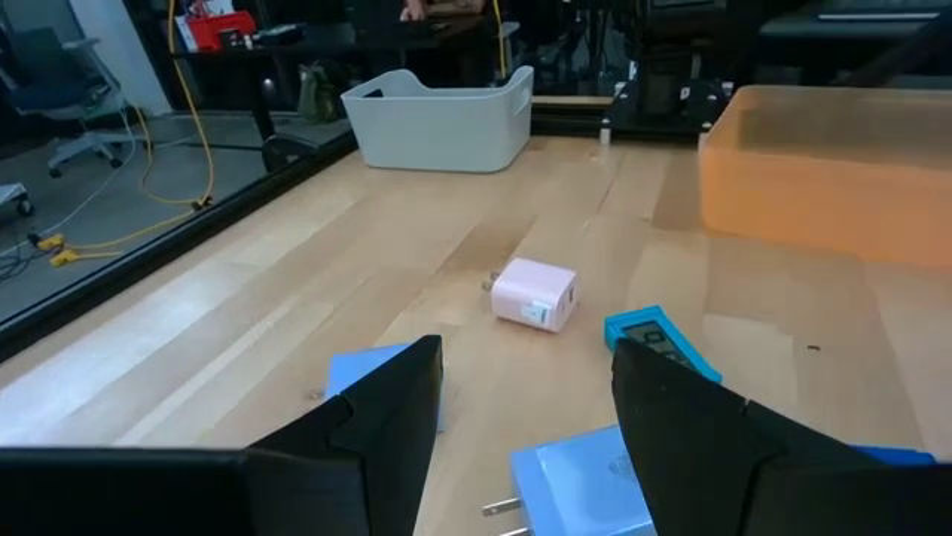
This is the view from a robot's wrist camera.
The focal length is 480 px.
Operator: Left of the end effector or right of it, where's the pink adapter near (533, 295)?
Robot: To grasp the pink adapter near (533, 295), the jaws have to slide right.
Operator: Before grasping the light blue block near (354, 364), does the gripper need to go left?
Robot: Yes
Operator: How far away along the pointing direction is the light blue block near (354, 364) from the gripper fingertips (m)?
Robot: The along-axis distance from the fingertips to the light blue block near (354, 364) works out to 0.124 meters.
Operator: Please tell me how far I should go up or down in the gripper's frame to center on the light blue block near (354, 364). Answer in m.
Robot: The gripper's vertical error to the light blue block near (354, 364), expressed in its own frame, is 0.076 meters down.
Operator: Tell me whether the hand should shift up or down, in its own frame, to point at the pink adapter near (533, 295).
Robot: In gripper coordinates, the vertical direction toward the pink adapter near (533, 295) is down.
